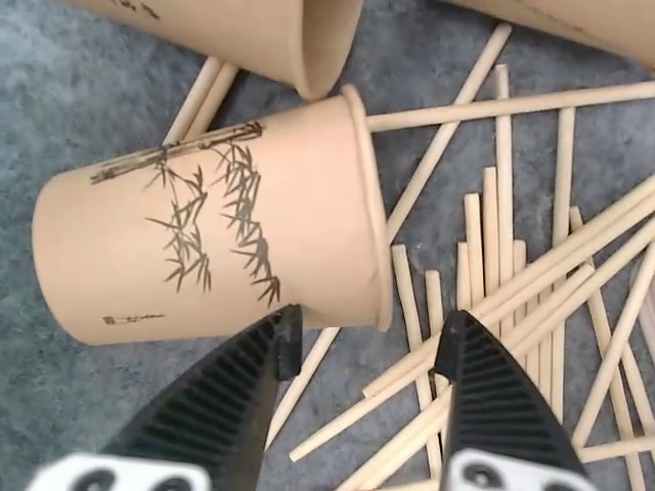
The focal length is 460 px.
**Question:** How far is the surface at <105, 229> from where the picture was taken? Answer in a sentence.
**Answer:** Measured from the camera, the surface at <105, 229> is 0.128 meters away.

**Question:** For the log: distance between the bamboo cup @ <215, 246> and the surface at <105, 229>? Answer in a sentence.
**Answer:** From the bamboo cup @ <215, 246> to the surface at <105, 229> it is 0.032 meters.

**Question:** i need the depth for the surface at <482, 114>
Answer in a sentence.
**Answer:** Measured from the camera, the surface at <482, 114> is 0.172 meters away.

**Question:** How much distance separates the camera from the surface at <399, 364>? Answer in a sentence.
**Answer:** The z-distance from the camera to the surface at <399, 364> is 0.182 meters.

**Question:** What is the direct line distance between the surface at <500, 351> and the surface at <216, 470>? Answer in a sentence.
**Answer:** A straight line from the surface at <500, 351> to the surface at <216, 470> would be 0.069 meters long.

**Question:** Judge whether the surface at <216, 470> lies more than 0.055 meters away from the camera.
**Answer:** Yes

**Question:** For the bamboo cup @ <215, 246> and the surface at <405, 466>, whose distance to the camera is larger? Answer in a sentence.
**Answer:** Checking the bamboo cup @ <215, 246> against the surface at <405, 466>, the farther from the camera turns out to be the surface at <405, 466>.

**Question:** Any idea how far the surface at <76, 54> is from the surface at <405, 466>? Answer in a sentence.
**Answer:** Going straight from the surface at <76, 54> to the surface at <405, 466> covers 0.208 meters.

